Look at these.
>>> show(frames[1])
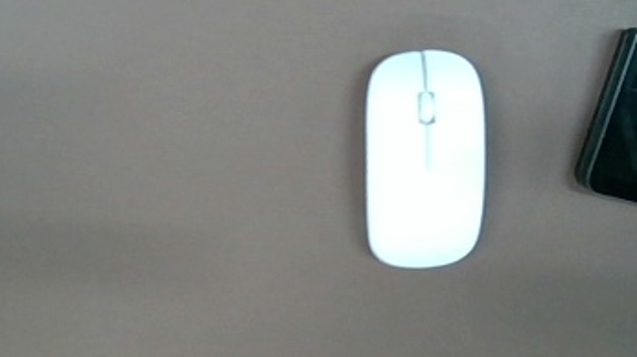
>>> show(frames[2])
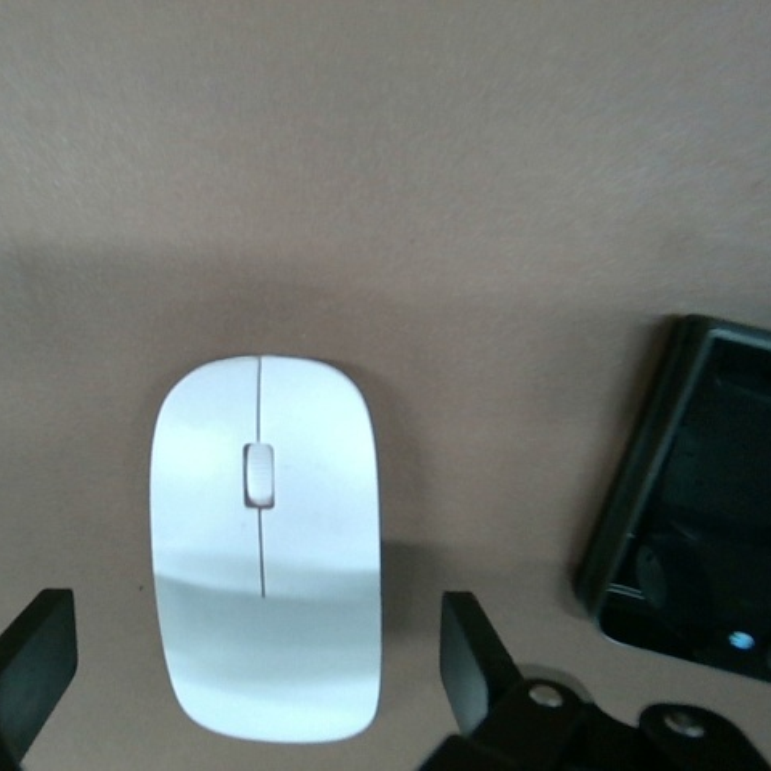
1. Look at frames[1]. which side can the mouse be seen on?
Right.
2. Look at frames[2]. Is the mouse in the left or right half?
Left.
